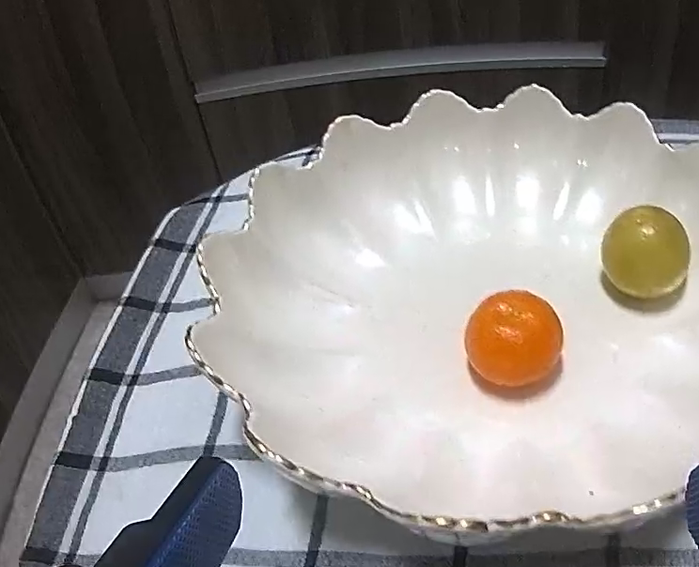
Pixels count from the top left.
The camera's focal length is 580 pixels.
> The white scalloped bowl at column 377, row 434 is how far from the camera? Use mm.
About 246 mm from the camera.
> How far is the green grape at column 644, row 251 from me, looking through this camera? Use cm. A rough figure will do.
About 25 cm from the camera.
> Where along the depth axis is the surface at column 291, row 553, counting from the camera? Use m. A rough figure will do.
Maybe 0.22 m.
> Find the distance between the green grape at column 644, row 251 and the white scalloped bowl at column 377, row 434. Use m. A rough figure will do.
~0.15 m
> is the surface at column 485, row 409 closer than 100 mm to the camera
no
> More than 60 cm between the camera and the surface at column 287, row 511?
no
